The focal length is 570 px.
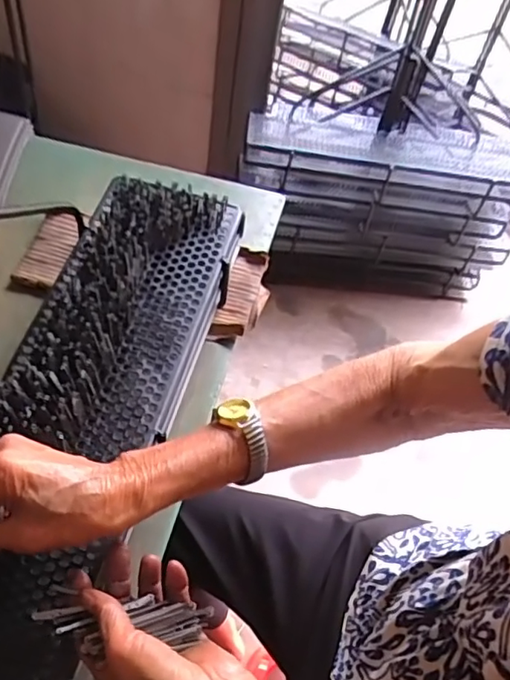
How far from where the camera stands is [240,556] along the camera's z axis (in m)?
0.55

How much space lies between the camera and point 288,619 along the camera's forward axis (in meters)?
0.52

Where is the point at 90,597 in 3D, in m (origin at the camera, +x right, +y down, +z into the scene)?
(-0.107, 0.165, 0.327)

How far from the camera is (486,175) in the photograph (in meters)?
1.54

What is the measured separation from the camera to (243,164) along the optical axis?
1523 mm

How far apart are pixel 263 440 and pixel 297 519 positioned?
0.20m

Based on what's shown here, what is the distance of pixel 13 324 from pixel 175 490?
0.35m

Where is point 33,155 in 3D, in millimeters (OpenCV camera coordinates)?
(-286, -210, 800)

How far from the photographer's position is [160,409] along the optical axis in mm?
486

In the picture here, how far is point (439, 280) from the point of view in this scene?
1.71 m

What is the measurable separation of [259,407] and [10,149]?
1.897ft

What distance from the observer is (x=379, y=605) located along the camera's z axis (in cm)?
46.5

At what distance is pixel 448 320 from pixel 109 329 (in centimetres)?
134.6

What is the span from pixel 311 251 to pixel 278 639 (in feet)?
3.97

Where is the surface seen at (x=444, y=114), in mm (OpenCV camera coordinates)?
(485, -536, 1860)

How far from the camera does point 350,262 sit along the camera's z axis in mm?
1662

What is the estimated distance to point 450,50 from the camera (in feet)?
6.58

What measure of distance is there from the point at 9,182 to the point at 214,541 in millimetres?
517
